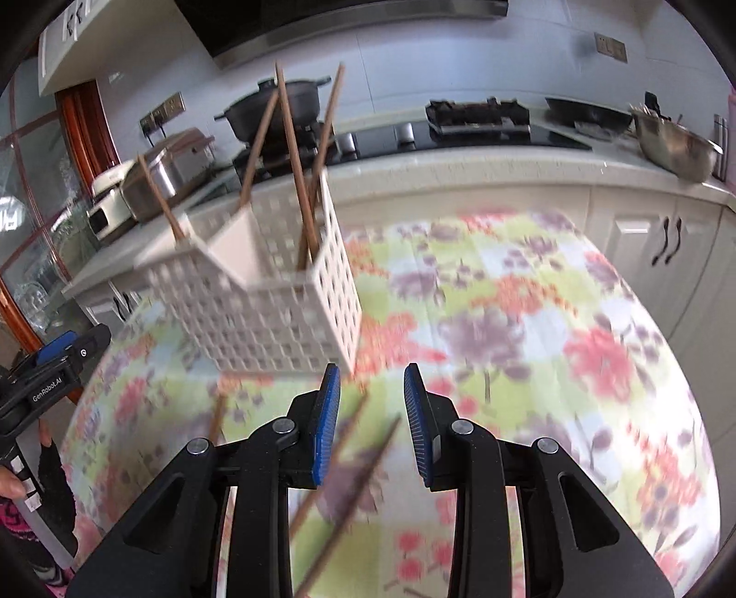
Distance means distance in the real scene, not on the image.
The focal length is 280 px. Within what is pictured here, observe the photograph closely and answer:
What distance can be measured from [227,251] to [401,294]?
18.2cm

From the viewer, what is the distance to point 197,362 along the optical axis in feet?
0.937

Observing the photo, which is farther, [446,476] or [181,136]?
[181,136]

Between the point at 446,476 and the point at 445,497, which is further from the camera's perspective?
the point at 445,497

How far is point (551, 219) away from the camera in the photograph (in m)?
0.360

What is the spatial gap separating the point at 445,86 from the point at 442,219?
64.8cm

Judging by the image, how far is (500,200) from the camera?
14.77 inches

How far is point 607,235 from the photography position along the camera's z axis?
397mm

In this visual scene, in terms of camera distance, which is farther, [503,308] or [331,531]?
[503,308]

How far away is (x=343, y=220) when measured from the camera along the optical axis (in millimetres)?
423

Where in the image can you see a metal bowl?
[671, 147]

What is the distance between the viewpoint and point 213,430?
0.212 m

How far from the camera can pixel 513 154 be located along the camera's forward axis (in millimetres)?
330

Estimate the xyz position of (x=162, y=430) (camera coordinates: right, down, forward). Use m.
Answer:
(-0.219, 0.133, 0.218)

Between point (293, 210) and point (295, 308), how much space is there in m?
0.087

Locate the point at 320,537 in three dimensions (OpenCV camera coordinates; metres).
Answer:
(-0.032, 0.152, 0.137)

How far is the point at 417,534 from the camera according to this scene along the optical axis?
0.428 ft

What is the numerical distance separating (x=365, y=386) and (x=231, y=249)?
14.9 cm
